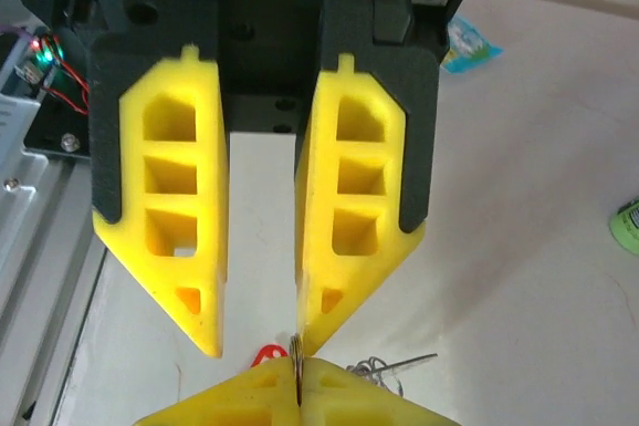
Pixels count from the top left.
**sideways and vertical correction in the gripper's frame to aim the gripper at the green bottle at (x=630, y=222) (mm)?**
right 285 and down 91

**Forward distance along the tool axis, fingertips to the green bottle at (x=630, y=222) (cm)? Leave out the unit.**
26.4

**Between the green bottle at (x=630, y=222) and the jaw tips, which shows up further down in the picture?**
the jaw tips

